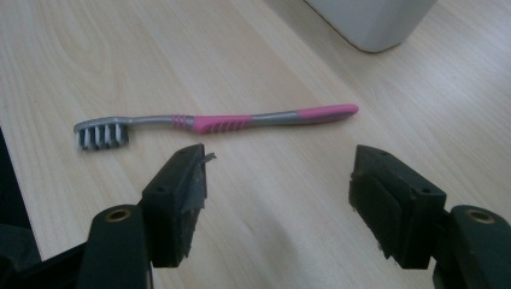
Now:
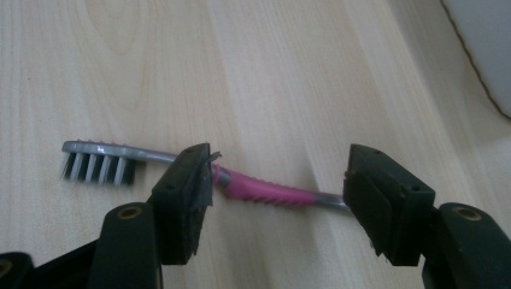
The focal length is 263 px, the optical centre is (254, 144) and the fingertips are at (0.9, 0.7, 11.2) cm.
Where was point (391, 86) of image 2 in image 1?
[285, 51]
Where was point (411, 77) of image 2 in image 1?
[297, 43]
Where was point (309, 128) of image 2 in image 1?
[238, 86]
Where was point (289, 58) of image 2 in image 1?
[214, 50]
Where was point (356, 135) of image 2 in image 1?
[271, 82]
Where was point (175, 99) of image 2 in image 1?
[143, 89]
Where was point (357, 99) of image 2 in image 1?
[266, 63]
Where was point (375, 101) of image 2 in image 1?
[278, 61]
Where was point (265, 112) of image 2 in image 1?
[207, 83]
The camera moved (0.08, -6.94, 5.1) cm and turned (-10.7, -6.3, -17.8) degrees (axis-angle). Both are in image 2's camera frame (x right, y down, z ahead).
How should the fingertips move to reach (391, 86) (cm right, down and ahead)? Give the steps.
Same point in image 1: (285, 51)
Lens distortion: small
With the camera's turn undone = (285, 51) rotated by (10.7, 6.3, 17.8) degrees = (357, 9)
Disparity in y = 9 - 86 = -77 px
Pixels from centre = 9 - 144 = -135 px
Depth = (focal length * move down - pixels from centre * move ahead) / disparity = (263 * (-6.94) - (-135) * 5.1) / (-77) = (-1825.22 - (-688.5)) / (-77) = -1136.72 / (-77) = 14.8 cm
Right of the camera = (x - centre x) * depth / focal length = (391 - 254) * 14.8 / 263 = 7.7 cm
Down from the camera = (y - centre y) * depth / focal length = (86 - 144) * 14.8 / 263 = -3.3 cm
Offset = (right, down, depth) - fingertips = (7.7, -3.3, 14.8) - (0.9, 0.7, 11.2) = (6.8, -4.0, 3.6) cm
Between the fingers? no
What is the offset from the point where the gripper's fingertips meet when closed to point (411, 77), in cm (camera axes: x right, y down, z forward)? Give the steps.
Same point in image 1: (297, 43)
Lens distortion: small
With the camera's turn undone = (297, 43) rotated by (10.7, 6.3, 17.8) degrees = (374, 4)
Disparity in y = 4 - 77 = -73 px
Pixels from centre = 4 - 144 = -140 px
Depth = (focal length * move down - pixels from centre * move ahead) / disparity = (263 * (-6.94) - (-140) * 5.1) / (-73) = (-1825.22 - (-714)) / (-73) = -1111.22 / (-73) = 15.2 cm
Right of the camera = (x - centre x) * depth / focal length = (411 - 254) * 15.2 / 263 = 9.1 cm
Down from the camera = (y - centre y) * depth / focal length = (77 - 144) * 15.2 / 263 = -3.9 cm
Offset = (right, down, depth) - fingertips = (9.1, -3.9, 15.2) - (0.9, 0.7, 11.2) = (8.2, -4.6, 4.0) cm
Between the fingers? no
